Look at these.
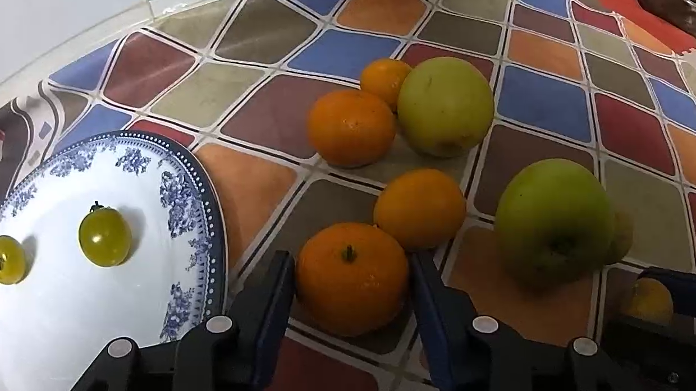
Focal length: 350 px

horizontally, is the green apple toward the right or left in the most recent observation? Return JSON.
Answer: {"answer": "right"}
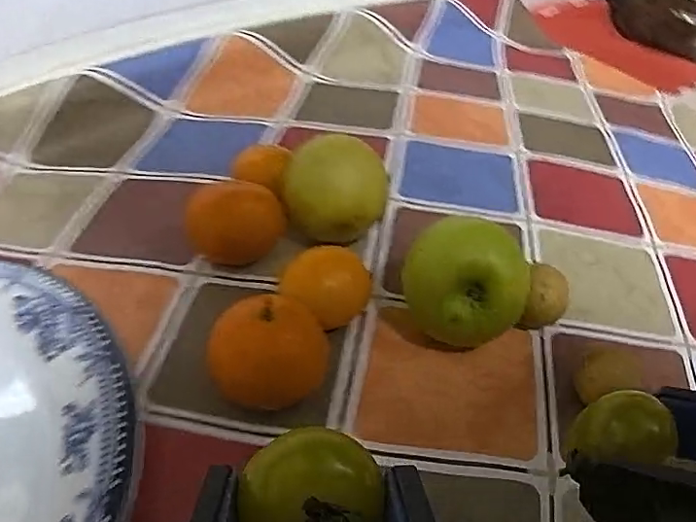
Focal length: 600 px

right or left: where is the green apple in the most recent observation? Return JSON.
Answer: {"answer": "right"}
